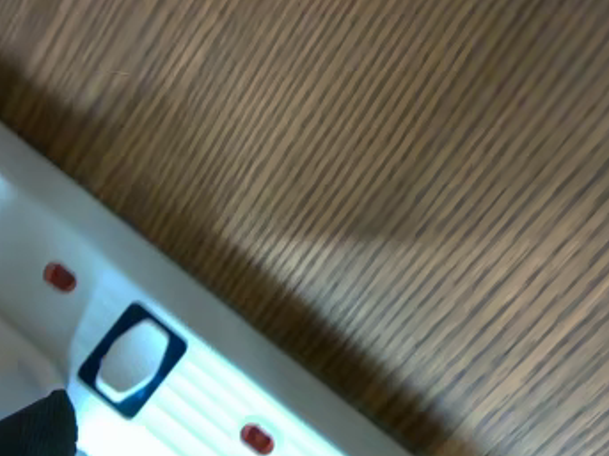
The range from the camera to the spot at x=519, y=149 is 11.5 centimeters.
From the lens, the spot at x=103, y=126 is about 14.2 centimeters away.
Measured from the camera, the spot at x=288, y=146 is 13.0 centimeters away.
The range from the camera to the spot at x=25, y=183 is 13.1 centimeters.
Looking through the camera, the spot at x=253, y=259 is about 13.8 centimeters away.
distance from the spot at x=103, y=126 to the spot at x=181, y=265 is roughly 3.8 centimeters
